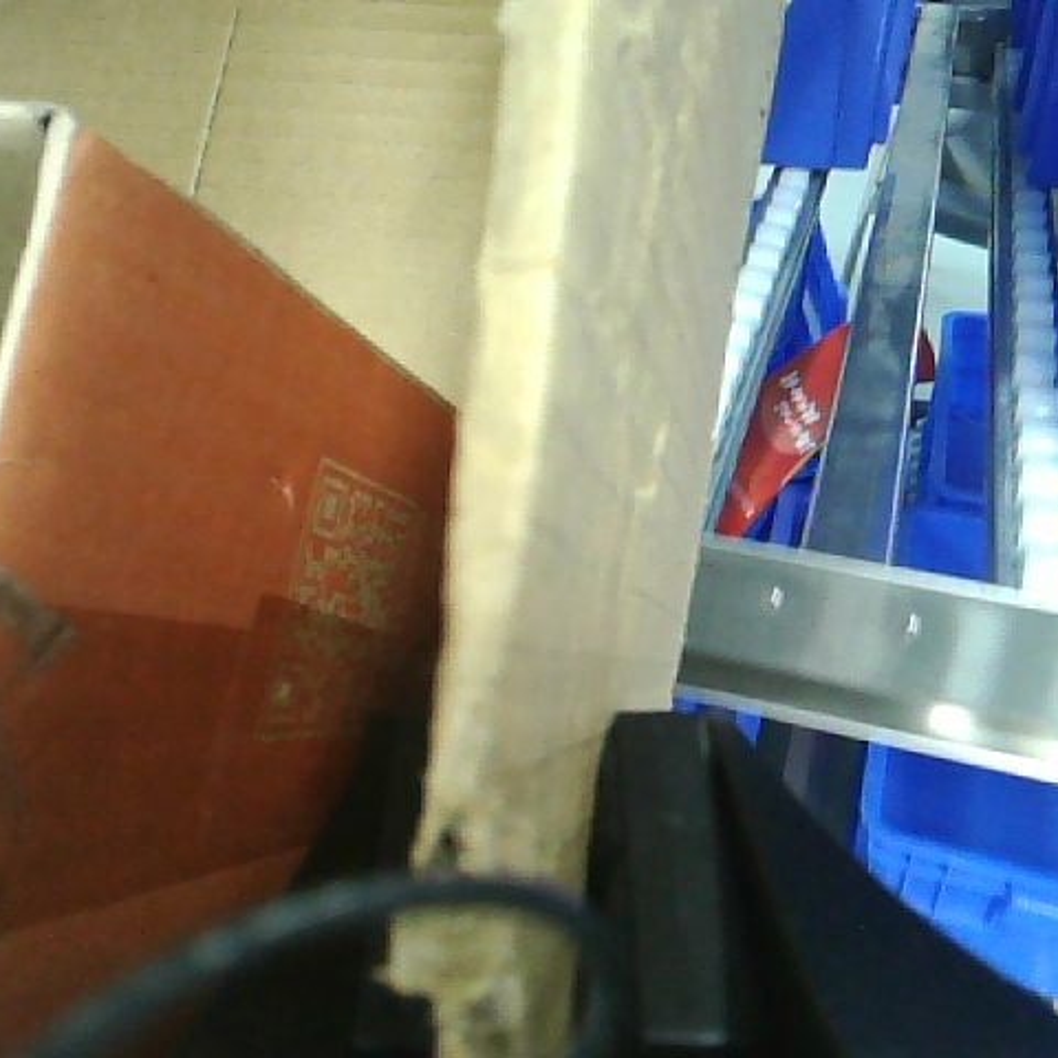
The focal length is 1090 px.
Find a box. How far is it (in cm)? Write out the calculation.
Position in the image: (166, 505)
Edge pixels: (147, 173), (147, 955)
Size in pixels = 955 − 173 = 782 px
Real size ≈ 7.4 cm
Depth = focal length × real size ÷ size in pixels = 1090 × 7.4 ÷ 782 = 10.3 cm
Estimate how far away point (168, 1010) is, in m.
0.073
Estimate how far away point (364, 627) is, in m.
0.144
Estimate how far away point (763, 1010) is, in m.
0.078
